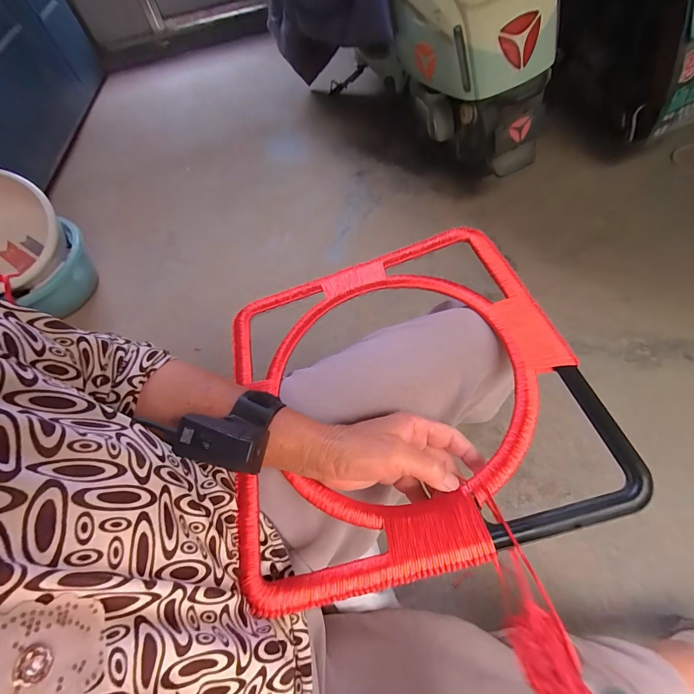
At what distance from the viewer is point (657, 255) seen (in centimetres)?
100.2

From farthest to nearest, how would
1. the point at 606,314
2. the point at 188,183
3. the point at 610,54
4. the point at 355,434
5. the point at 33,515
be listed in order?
the point at 188,183 → the point at 610,54 → the point at 606,314 → the point at 355,434 → the point at 33,515

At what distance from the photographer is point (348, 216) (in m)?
1.284

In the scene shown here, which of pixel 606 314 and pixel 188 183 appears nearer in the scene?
pixel 606 314

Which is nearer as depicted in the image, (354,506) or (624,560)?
(354,506)

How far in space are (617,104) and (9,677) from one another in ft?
5.398

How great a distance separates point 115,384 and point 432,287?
33.5cm

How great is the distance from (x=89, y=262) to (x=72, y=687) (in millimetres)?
1314

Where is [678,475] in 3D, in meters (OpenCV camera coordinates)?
(0.744, 0.288, 0.734)

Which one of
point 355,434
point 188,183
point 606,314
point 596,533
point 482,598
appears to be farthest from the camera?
point 188,183

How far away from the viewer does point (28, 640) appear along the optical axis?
13.2 cm

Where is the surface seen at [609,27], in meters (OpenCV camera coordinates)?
(0.822, -1.002, 1.024)

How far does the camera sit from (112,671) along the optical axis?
149mm

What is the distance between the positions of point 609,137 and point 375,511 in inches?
58.15

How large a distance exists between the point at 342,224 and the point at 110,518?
4.038 ft

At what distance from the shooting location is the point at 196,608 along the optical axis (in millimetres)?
201

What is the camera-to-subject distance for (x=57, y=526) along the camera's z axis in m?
0.159

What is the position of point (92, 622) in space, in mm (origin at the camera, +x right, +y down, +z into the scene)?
(-120, 130, 154)

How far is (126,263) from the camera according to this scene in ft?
3.913

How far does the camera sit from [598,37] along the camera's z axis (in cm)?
106.5

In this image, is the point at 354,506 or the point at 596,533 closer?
the point at 354,506

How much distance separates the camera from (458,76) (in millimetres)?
870

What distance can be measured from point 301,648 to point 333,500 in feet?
0.354
